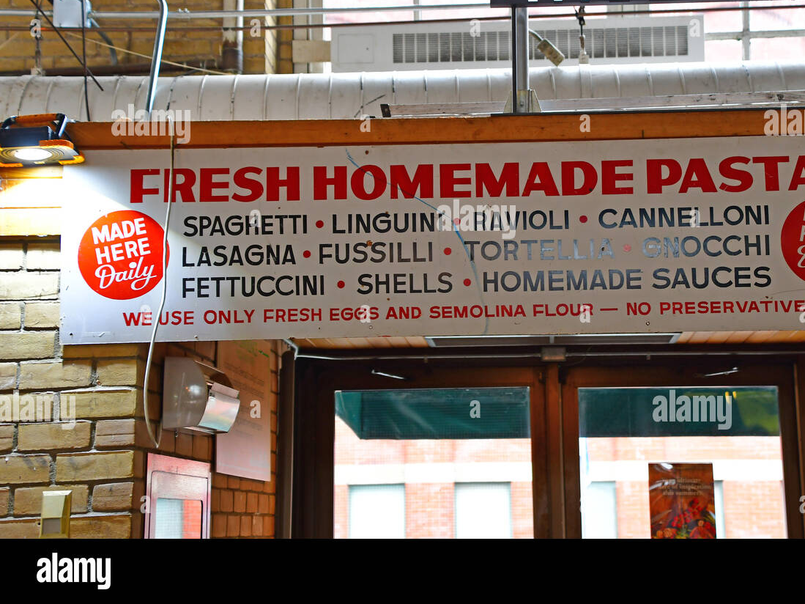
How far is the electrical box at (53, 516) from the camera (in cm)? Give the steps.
Edge pixels: (56, 490), (54, 538)
Real span ~ 15.5 cm
Span in the image = sqrt((56 - 54)**2 + (538 - 490)**2) = 48 px
Focal length ~ 990 px
Distance = focal length * real span / span in the image = 990 * 15.5 / 48 = 319.7 cm
